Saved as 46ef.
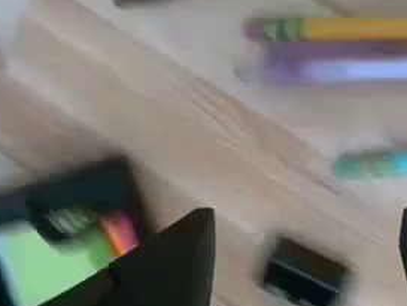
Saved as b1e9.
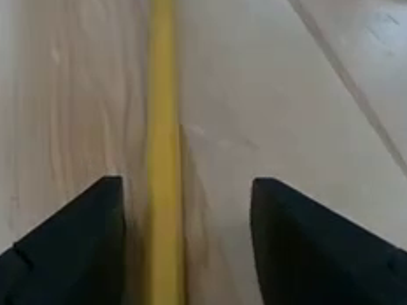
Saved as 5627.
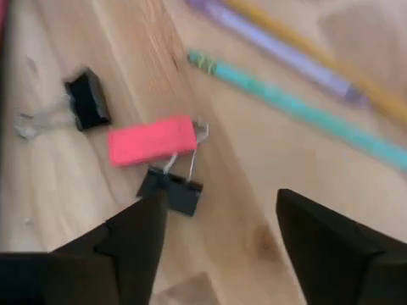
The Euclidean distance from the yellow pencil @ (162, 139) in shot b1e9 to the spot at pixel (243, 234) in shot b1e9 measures 1.6cm.
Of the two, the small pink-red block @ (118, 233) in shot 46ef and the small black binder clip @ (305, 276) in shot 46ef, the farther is the small pink-red block.
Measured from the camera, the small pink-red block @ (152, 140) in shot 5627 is 15.4cm away.
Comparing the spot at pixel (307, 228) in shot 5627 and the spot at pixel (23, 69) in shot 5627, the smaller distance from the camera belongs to the spot at pixel (307, 228) in shot 5627.
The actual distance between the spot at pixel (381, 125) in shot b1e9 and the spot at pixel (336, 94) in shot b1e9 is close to 0.9cm.
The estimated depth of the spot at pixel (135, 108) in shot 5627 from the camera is 16.5cm.
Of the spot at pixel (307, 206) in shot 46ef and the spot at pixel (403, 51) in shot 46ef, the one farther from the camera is the spot at pixel (307, 206) in shot 46ef.
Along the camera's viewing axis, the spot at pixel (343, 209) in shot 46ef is 16.9cm out.
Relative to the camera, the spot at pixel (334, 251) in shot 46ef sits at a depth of 17.4cm.
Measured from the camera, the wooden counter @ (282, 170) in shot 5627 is 16.2cm away.
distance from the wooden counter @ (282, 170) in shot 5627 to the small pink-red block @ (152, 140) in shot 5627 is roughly 7.7cm
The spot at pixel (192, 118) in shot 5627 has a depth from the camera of 16.6cm.
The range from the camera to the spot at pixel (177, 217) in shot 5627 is 15.5cm.
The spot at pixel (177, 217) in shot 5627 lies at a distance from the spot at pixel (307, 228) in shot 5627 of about 8.7cm.
